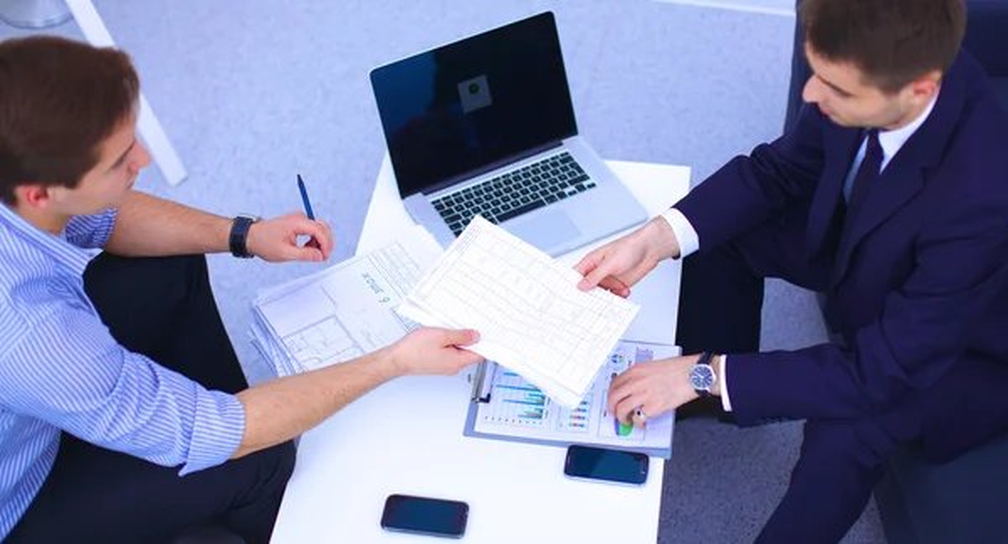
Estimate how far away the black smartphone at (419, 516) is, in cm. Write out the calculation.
Edge pixels: (382, 511), (467, 521)
Real size parallel to the image plane ≈ 12.1 cm
Apparent size = √((467 - 382)² + (521 - 511)²) = 86 px
Focal length ≈ 990 px
Distance = focal length × real size / apparent size = 990 × 12.1 / 86 = 139.3 cm
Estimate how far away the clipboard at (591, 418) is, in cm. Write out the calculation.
Edge pixels: (470, 399), (675, 421)
Real size parallel to the image plane ≈ 31.1 cm
Apparent size = √((675 - 470)² + (421 - 399)²) = 206 px
Distance = focal length × real size / apparent size = 990 × 31.1 / 206 = 149.5 cm
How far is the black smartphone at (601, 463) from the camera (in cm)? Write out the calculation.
Edge pixels: (564, 460), (648, 470)
Real size parallel to the image plane ≈ 12.3 cm
Apparent size = √((648 - 564)² + (470 - 460)²) = 85 px
Distance = focal length × real size / apparent size = 990 × 12.3 / 85 = 143.3 cm
